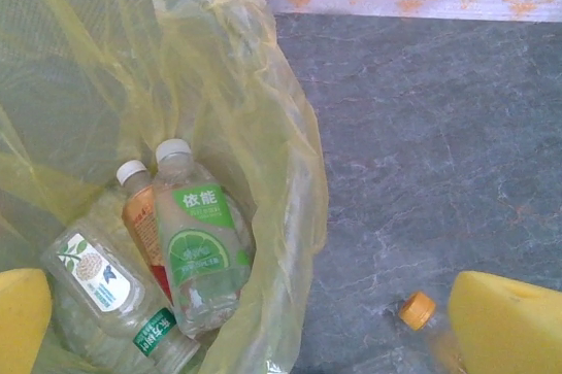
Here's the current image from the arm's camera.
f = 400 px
Is the white cap located at column 131, row 167 supposed to come closer to the camera or go farther from the camera to get to the lime-labelled bottle located at column 206, row 259? closer
Which direction in the image, down or up, should the white cap located at column 131, row 167 be moved toward the lime-labelled bottle located at column 206, row 259? down
Which way, up or down in the image, would the white cap located at column 131, row 167 have to slide to end up at the green label located at column 163, row 320? down
Tell me: which way should the gripper move sideways to avoid the green label located at column 163, row 320, left or right? right
Lateral alignment with the lime-labelled bottle located at column 206, row 259: which direction should the gripper move? left
What's the sideways direction that gets the gripper clear of the white cap located at column 131, row 167? right
Is 8cm of forward travel enough to carry the fingertips beyond the point where they line up with the green label located at column 163, row 320? no
